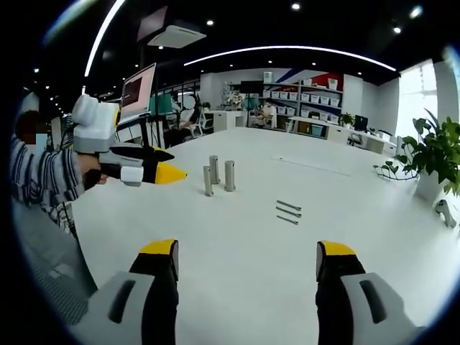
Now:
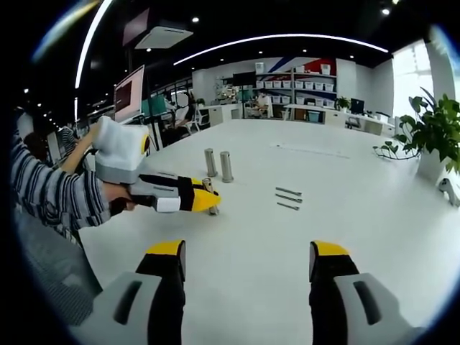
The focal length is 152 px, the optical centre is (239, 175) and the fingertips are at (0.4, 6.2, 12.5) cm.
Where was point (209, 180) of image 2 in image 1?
[211, 186]
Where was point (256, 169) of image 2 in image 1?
[258, 181]
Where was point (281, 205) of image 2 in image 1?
[281, 218]
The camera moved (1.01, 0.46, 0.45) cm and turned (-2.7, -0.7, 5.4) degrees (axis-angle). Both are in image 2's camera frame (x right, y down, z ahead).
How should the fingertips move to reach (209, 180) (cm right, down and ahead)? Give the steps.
Same point in image 1: (211, 186)
Lens distortion: small
With the camera's turn undone = (211, 186) rotated by (2.7, 0.7, -5.4) degrees = (214, 181)
Disparity in x = 214 - 209 = 5 px, too small to triangulate
Depth ≈ 21.6 cm
Right of the camera = (x - centre x) · depth / focal length = (209 - 239) · 21.6 / 152 = -4.3 cm
Down from the camera = (y - centre y) · depth / focal length = (180 - 175) · 21.6 / 152 = 0.7 cm
From the fingertips = (right, down, depth) - fingertips = (-4.3, 0.7, 21.6) - (0.4, 6.2, 12.5) = (-4.7, -5.5, 9.1) cm
Is that point where the fingertips would close? no
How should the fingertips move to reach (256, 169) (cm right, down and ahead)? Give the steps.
Same point in image 1: (258, 181)
Lens distortion: small
With the camera's turn undone = (258, 181) rotated by (2.7, 0.7, -5.4) degrees = (260, 172)
Disparity in x = 260 - 256 = 4 px, too small to triangulate
Depth ≈ 36.8 cm
Right of the camera ≈ 4.1 cm
Down from the camera ≈ -1.3 cm
From the fingertips = (right, down, depth) - fingertips = (4.1, -1.3, 36.8) - (0.4, 6.2, 12.5) = (3.7, -7.5, 24.3) cm
Is that point where the fingertips would close? no
